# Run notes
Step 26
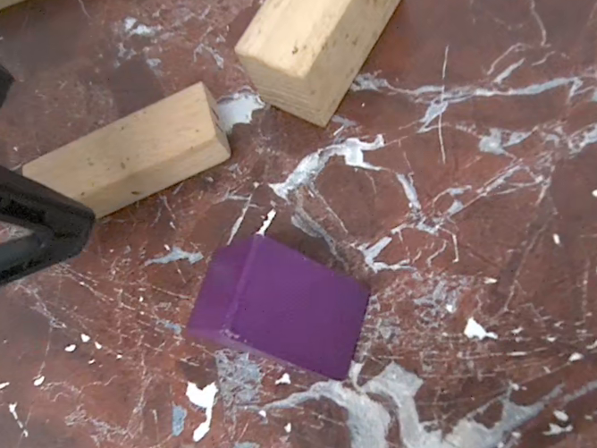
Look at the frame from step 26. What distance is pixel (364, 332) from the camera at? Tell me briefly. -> The camera is 0.189 m from pixel (364, 332).
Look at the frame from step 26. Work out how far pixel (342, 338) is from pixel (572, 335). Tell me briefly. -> Best guess: 0.068 m.
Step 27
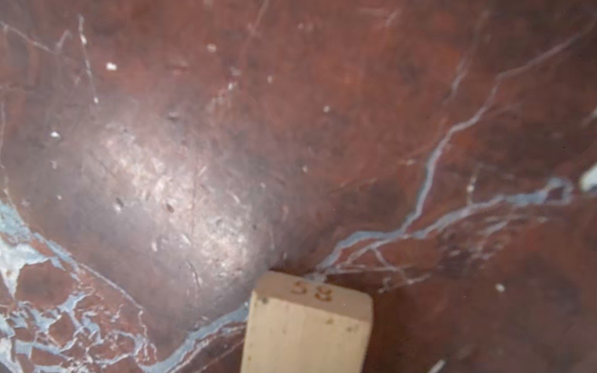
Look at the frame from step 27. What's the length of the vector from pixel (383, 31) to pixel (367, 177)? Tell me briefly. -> roughly 0.026 m
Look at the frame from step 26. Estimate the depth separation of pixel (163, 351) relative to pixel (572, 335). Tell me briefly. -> by 0.038 m
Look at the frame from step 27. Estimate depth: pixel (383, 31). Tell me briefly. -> About 0.083 m from the camera.
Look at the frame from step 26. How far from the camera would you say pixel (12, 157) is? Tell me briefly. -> Its depth is about 0.262 m.
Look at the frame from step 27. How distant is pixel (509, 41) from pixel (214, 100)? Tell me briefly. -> ~0.056 m
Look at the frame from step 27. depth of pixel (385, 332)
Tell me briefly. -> The camera is 0.091 m from pixel (385, 332).
